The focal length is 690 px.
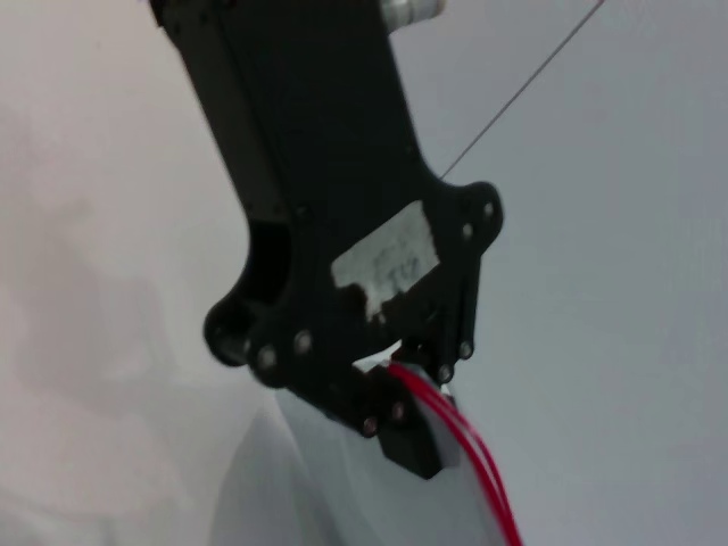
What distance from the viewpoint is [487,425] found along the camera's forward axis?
1.631 ft

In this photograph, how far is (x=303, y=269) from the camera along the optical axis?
132mm

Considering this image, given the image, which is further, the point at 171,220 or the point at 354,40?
the point at 171,220

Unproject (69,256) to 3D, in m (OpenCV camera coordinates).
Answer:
(-0.137, -0.008, 0.316)

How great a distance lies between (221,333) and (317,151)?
0.041 m

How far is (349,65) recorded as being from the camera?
0.433 feet

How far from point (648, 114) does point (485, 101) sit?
0.145m

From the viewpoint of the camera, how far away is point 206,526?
282 mm

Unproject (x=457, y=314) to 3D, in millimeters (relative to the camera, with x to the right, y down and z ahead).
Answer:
(20, 9, 161)

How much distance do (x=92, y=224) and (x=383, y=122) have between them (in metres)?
0.239

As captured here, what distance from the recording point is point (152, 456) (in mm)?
286

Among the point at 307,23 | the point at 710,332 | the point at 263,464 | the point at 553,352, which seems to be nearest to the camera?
the point at 307,23

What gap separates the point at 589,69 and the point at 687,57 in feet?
0.230

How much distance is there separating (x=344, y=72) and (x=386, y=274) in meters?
0.042

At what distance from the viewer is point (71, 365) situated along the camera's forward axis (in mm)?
287

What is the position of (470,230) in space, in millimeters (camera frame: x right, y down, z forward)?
(23, -10, 158)

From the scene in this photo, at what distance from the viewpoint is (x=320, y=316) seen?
136 mm

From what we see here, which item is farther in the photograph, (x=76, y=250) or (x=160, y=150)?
(x=160, y=150)

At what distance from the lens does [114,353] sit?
30.2cm

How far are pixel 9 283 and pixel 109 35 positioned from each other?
0.205m

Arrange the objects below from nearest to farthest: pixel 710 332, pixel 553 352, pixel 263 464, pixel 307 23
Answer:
pixel 307 23 → pixel 263 464 → pixel 710 332 → pixel 553 352

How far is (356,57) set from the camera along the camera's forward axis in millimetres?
133
